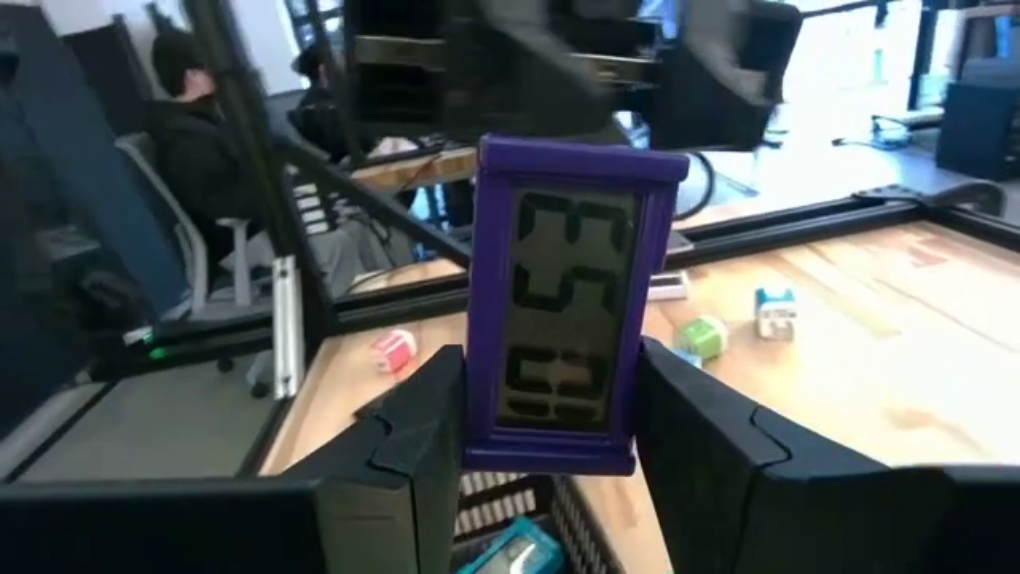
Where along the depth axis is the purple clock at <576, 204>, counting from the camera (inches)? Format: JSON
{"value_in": 3.5}

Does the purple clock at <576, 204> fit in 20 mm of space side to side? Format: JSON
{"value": false}

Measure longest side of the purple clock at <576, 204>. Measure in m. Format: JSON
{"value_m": 0.059}

